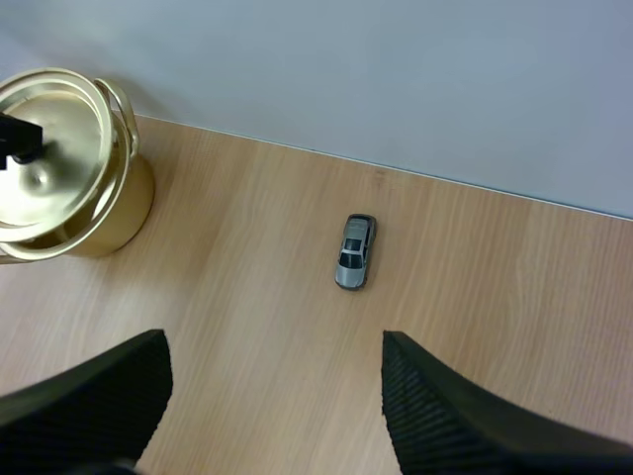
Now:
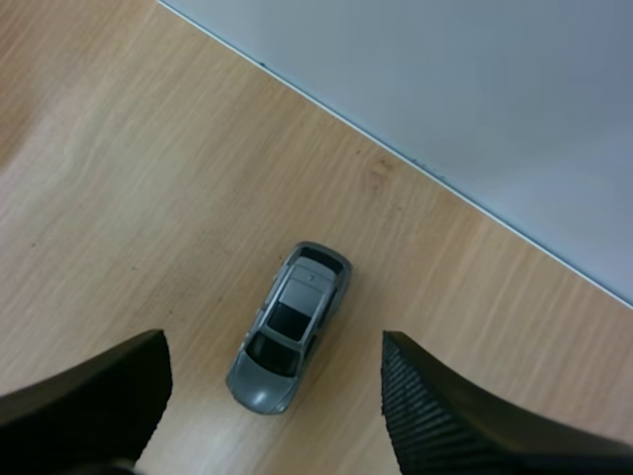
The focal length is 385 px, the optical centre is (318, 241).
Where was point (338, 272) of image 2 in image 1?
[368, 220]
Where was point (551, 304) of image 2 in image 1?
[479, 208]
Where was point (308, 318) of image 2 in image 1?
[360, 240]
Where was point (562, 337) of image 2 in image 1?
[490, 221]
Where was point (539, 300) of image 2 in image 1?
[473, 208]
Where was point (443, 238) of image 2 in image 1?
[417, 195]
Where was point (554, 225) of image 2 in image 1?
[457, 170]
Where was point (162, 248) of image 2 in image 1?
[293, 240]
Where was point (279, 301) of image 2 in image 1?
[346, 238]
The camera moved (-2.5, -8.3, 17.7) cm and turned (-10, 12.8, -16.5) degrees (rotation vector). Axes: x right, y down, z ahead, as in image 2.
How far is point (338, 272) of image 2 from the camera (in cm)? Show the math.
In image 1: (368, 220)
Lens distortion: small
Corrected for the turn = (368, 220) rotated by (10, -12.8, 16.5) degrees = (297, 155)
Parallax in y = 155 − 272 = -117 px
Pixels from centre = 155 − 241 = -86 px
Depth = (focal length × move down − pixels from centre × move ahead) ÷ parallax = (385 × (-8.3) − (-86) × 17.7) ÷ (-117) = (-3195.5 − (-1522.2)) ÷ (-117) = -1673.3 ÷ (-117) = 14.3 cm
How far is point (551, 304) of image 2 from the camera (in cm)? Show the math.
In image 1: (479, 208)
Lens distortion: small
Corrected for the turn = (479, 208) rotated by (10, -12.8, 16.5) degrees = (400, 177)
Parallax in x = 400 − 551 = -151 px
Pixels from centre = 400 − 318 = 82 px
Depth = (focal length × move right − pixels from centre × move ahead) ÷ parallax = (385 × (-2.5) − 82 × 17.7) ÷ (-151) = (-962.5 − 1451.4) ÷ (-151) = -2413.9 ÷ (-151) = 16.0 cm
